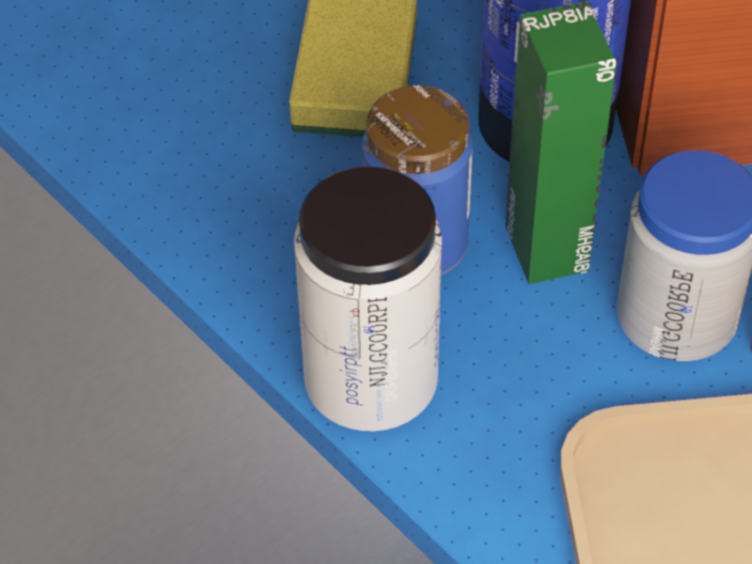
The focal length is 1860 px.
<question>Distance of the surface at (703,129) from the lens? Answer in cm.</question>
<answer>approximately 114.7 cm</answer>
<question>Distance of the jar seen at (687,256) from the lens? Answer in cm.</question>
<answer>approximately 101.0 cm</answer>
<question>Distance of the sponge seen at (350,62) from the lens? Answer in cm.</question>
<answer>approximately 120.0 cm</answer>
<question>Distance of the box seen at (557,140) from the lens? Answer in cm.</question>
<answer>approximately 102.3 cm</answer>
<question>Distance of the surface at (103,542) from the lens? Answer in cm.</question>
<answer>approximately 206.7 cm</answer>
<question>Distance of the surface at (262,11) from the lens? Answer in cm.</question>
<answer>approximately 126.9 cm</answer>
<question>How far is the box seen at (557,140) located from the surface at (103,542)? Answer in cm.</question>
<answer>approximately 117.8 cm</answer>
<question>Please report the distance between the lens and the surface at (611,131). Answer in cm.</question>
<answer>approximately 118.9 cm</answer>
